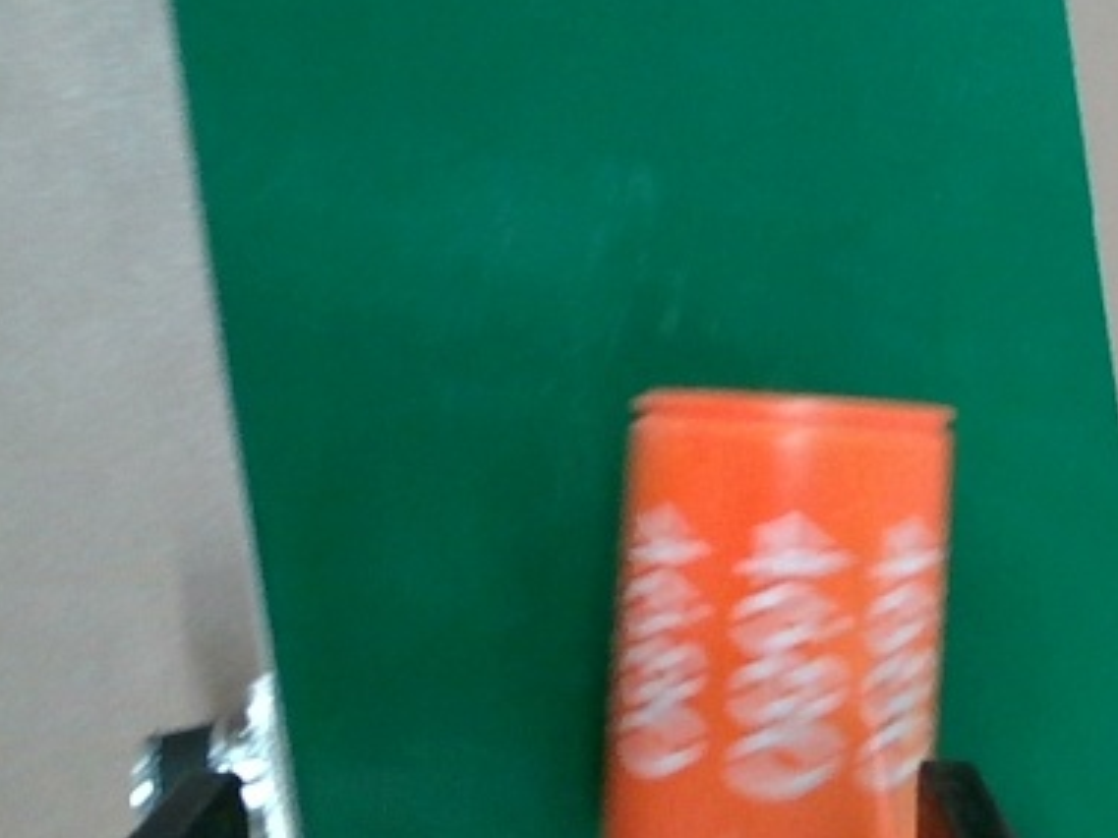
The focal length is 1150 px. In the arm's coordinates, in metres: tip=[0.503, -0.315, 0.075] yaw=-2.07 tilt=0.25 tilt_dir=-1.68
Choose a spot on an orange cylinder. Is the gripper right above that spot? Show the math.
Orange cylinder: at (786, 517)
Spot straight below the gripper: (589, 793)
Error right in the picture ~ 0.023 m
Error up in the picture ~ 0.042 m
Picture right, in the arm's axes = (cos(yaw), sin(yaw)) = (cos(-2.07), sin(-2.07)) = (-0.479, -0.878)
Picture up, in the arm's axes = (-sin(yaw), cos(yaw)) = (0.878, -0.479)
Move = error right * picture right + error up * picture up = 0.023 * (-0.479, -0.878) + 0.042 * (0.878, -0.479) = (0.026, -0.040) m
Target = tip + move = (0.503, -0.315) + (0.026, -0.040) = (0.529, -0.355) m
Length of the move = sqrt(0.026**2 + (-0.040)**2) = 0.048 m
Lined up (within 0.02 m)? 0.048 >= 0.02, so no
